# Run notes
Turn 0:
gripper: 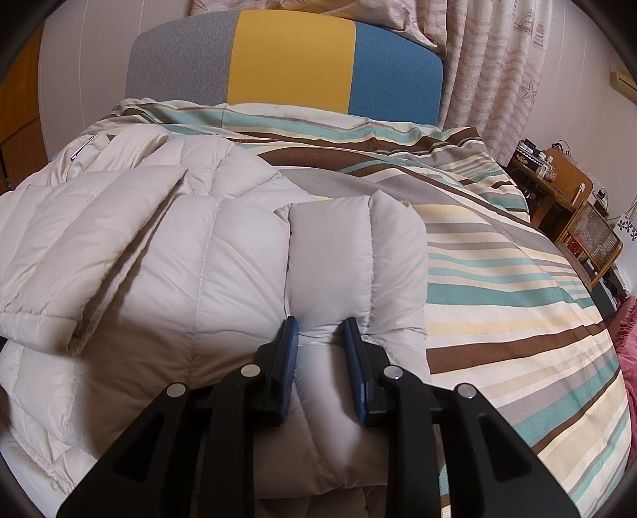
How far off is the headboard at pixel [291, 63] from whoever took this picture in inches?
22.5 in.
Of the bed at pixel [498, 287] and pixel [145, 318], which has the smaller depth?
Pixel [145, 318].
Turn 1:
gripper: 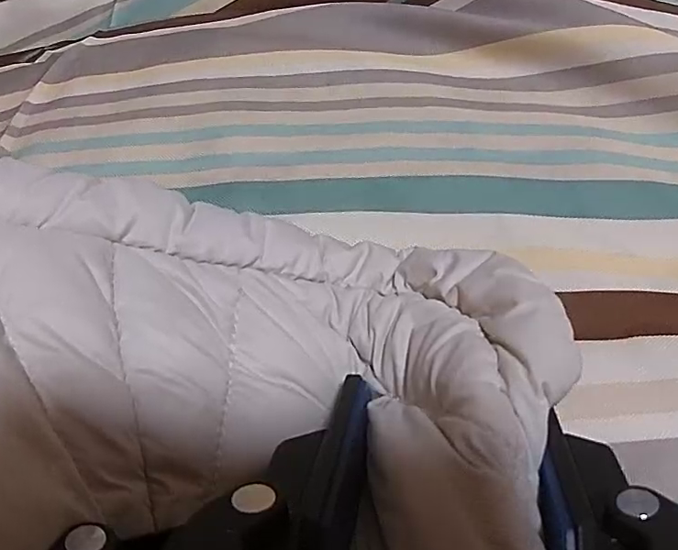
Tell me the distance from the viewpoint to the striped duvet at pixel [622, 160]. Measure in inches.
7.5 in.
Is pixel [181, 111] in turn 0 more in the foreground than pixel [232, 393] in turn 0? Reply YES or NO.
NO.
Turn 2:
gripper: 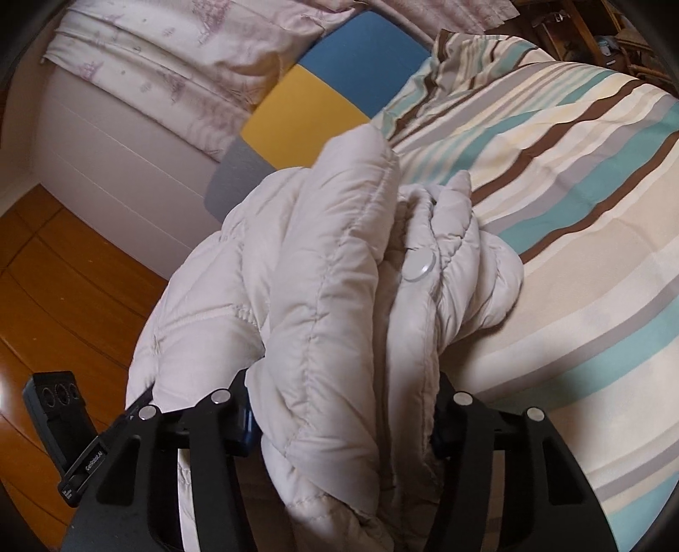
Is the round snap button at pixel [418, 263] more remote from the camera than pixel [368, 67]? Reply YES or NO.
NO.
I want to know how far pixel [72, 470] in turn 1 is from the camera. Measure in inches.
4.4 in.
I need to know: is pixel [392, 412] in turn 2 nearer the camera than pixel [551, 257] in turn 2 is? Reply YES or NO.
YES.
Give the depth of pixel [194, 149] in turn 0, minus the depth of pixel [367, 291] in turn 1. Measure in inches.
1.1 in.
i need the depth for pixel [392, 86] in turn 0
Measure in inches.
26.4 in.
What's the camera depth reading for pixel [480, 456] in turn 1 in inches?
3.4 in.
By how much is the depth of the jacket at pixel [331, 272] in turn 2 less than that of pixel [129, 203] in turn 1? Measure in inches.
2.6 in.
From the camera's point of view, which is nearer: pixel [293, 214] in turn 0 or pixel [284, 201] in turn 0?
Pixel [293, 214] in turn 0.
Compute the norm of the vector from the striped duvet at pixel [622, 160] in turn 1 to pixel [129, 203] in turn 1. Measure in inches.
6.7 in.
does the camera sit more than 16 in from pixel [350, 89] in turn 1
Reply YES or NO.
NO.
